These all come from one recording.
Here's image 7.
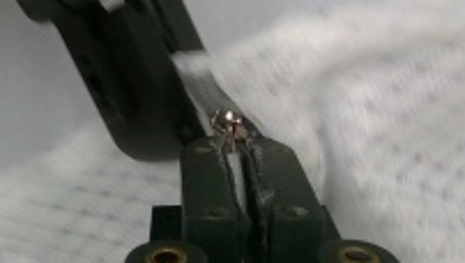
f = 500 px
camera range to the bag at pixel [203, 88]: 4.0 inches
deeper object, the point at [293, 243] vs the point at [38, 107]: the point at [38, 107]
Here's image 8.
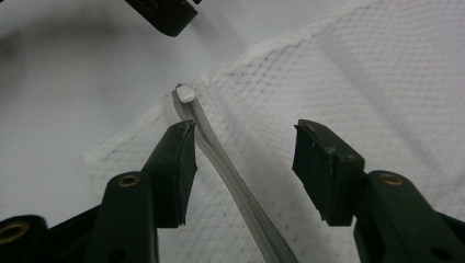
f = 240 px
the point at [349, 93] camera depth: 6.2 inches
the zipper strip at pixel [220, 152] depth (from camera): 6.0 inches
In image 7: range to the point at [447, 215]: 5.2 inches
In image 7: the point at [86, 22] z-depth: 4.2 inches
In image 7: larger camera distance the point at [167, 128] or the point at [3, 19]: the point at [3, 19]
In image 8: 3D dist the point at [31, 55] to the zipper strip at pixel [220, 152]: 8.3 inches
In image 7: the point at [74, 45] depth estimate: 4.4 inches
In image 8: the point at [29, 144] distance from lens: 7.0 inches
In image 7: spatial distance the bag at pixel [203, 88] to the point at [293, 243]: 1.6 inches
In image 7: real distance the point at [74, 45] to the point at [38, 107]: 2.6 inches
